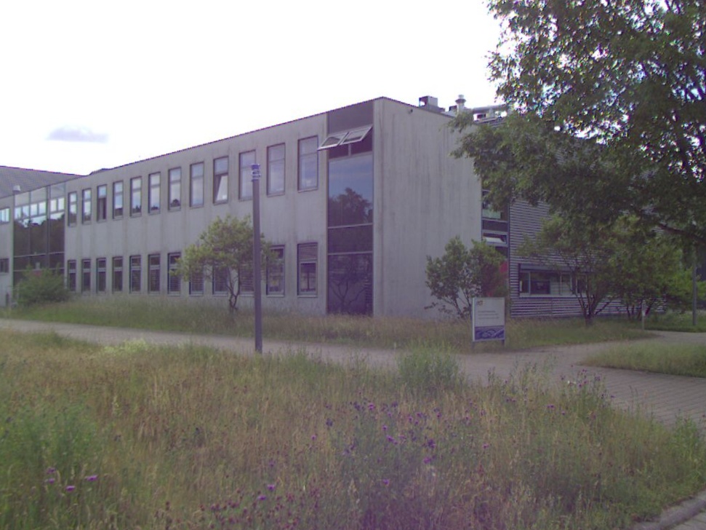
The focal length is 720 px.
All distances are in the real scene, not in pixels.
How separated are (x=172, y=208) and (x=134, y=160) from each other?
4.60 meters

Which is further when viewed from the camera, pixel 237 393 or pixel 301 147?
pixel 301 147

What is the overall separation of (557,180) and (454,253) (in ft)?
33.4

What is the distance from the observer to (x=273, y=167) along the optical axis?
30.0 meters

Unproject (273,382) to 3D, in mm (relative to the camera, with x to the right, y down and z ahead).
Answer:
(-1059, 1470, 9338)

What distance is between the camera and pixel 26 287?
37.3 metres

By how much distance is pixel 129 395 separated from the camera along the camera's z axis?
782cm

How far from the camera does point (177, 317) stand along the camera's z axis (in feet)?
85.5

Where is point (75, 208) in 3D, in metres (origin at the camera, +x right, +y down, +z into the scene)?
(-16.61, -3.25, 42.03)

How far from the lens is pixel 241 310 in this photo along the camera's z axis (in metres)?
25.7

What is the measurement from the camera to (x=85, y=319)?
2967cm

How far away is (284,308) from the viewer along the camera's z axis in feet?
84.1

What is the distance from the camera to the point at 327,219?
27.2 metres

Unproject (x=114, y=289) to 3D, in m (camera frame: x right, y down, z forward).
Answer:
(-13.11, 1.29, 38.68)

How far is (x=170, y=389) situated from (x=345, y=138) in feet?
66.2

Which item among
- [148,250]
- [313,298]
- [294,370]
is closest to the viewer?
[294,370]

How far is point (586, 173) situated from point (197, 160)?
23.2 meters

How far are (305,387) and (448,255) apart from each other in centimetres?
1546

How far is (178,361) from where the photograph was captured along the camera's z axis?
36.4 ft

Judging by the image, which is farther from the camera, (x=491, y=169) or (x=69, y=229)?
(x=69, y=229)

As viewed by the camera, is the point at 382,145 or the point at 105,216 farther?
the point at 105,216

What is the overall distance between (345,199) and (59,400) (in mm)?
20924

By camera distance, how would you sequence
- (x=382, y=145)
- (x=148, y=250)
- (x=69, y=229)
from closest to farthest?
(x=382, y=145)
(x=148, y=250)
(x=69, y=229)
